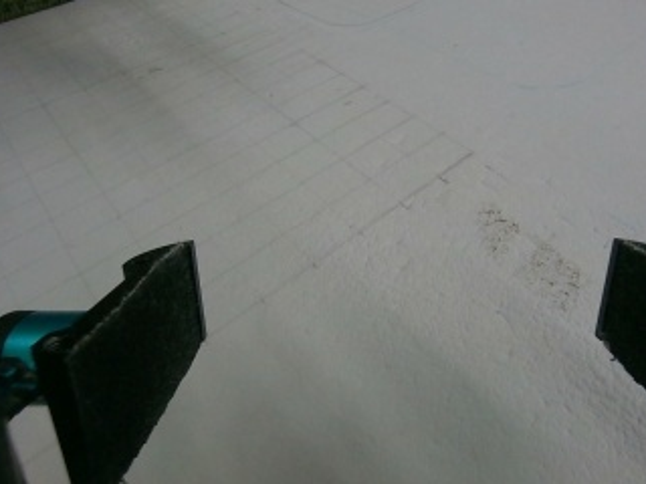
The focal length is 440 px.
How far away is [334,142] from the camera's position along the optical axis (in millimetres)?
218

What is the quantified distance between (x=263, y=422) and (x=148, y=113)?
0.612 ft

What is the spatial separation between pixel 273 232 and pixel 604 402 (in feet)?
0.431

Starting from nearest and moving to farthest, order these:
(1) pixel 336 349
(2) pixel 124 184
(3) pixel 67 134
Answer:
(1) pixel 336 349, (2) pixel 124 184, (3) pixel 67 134

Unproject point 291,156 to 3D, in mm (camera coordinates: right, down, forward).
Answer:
(-15, -41, 214)

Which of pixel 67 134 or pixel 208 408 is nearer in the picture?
pixel 208 408

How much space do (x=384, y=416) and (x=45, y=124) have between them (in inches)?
9.48

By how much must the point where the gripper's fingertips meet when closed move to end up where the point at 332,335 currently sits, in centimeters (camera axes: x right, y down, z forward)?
(-1.3, 2.6, 4.0)

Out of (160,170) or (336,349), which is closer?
(336,349)

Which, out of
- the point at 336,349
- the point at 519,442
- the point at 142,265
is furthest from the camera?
the point at 336,349

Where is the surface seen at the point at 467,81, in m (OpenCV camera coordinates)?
(0.081, -0.090, 0.241)

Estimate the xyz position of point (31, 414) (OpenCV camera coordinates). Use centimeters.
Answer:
(-8.9, 5.3, 14.0)

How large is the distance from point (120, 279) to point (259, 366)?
0.071m

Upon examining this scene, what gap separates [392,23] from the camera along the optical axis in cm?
29.2

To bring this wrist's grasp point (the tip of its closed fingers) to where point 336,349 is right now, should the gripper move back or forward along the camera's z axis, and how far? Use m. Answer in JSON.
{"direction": "forward", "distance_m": 0.037}

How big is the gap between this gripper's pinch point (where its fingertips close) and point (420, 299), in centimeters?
5.1

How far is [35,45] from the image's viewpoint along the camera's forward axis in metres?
0.317

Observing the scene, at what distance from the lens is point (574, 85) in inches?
9.07

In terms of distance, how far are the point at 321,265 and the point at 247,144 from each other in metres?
0.087

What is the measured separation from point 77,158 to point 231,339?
0.462 ft

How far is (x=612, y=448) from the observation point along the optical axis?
4.69 inches

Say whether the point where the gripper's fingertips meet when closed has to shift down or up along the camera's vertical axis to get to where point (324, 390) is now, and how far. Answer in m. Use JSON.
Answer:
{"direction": "down", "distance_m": 0.041}

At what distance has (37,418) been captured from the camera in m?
0.141

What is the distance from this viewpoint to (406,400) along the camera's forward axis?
0.443 feet

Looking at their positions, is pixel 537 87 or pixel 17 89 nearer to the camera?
pixel 537 87

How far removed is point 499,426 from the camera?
0.127 m

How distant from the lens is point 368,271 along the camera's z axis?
167 millimetres
